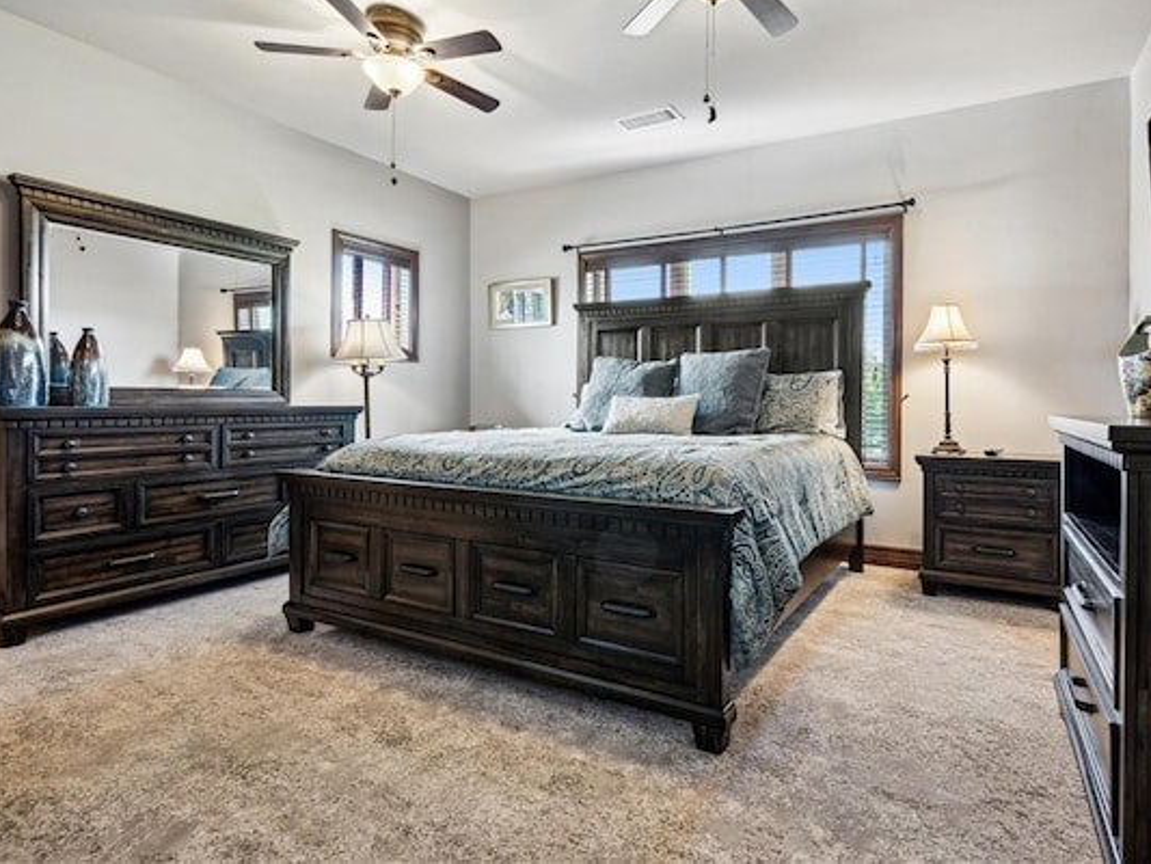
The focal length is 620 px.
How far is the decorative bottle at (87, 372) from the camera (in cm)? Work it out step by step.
Endpoints: (87, 327), (90, 407)
True size ≈ 38.5 cm
Size in the image = √((90 - 87)² + (407 - 327)²) = 80 px
Distance from the camera = focal length · true size / size in the image = 620 · 38.5 / 80 = 298.4 cm
